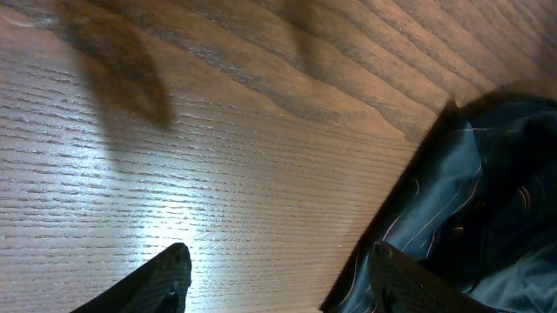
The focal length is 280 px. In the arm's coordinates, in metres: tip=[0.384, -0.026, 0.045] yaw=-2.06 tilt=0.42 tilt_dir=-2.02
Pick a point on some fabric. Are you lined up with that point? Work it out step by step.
Fabric: pixel (466, 217)
Going straight down, the gripper lands at: (233, 179)
Error right in the image ≈ 0.171 m
Error up in the image ≈ -0.060 m
Image right, in the arm's axes = (cos(yaw), sin(yaw)) = (cos(-2.06), sin(-2.06)) = (-0.470, -0.883)
Image up, in the arm's axes = (-sin(yaw), cos(yaw)) = (0.883, -0.470)
Move = error right × image right + error up × image up = 0.171 × (-0.470, -0.883) + (-0.060) × (0.883, -0.470) = (-0.133, -0.123) m
Target = tip + move = (0.384, -0.026) + (-0.133, -0.123) = (0.251, -0.149) m
Distance to move = √((-0.133)² + (-0.123)²) = 0.181 m
Lined up (within 0.02 m)? 0.181 ≥ 0.02, so no
